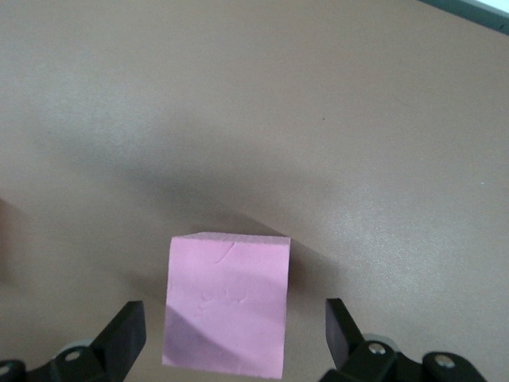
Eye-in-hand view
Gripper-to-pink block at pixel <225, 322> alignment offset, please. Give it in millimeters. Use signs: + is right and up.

(-5, -4)

